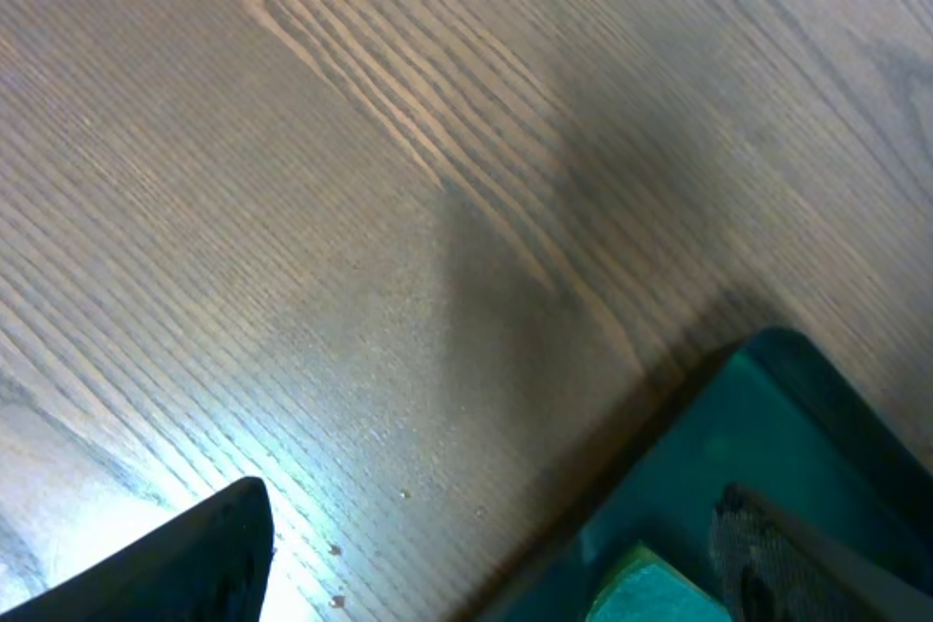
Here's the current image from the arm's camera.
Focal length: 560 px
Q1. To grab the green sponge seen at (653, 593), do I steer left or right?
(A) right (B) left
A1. A

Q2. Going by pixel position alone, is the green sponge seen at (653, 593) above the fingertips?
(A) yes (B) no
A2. B

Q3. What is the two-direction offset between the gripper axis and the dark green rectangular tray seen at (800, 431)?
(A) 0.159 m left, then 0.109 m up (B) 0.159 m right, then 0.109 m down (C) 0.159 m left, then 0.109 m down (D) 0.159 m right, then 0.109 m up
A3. B

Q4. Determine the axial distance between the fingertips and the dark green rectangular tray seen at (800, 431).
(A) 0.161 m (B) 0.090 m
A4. A

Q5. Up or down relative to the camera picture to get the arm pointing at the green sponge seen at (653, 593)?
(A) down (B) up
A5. A

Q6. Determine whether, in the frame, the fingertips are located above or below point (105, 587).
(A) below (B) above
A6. B

